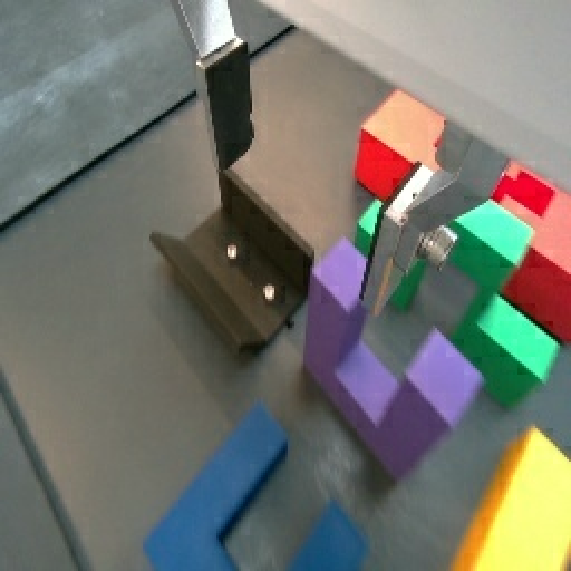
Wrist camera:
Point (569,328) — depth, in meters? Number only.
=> 0.287
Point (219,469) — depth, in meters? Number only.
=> 0.229
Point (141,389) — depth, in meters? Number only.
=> 0.285
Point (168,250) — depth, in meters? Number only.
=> 0.300
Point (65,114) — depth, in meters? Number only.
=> 0.383
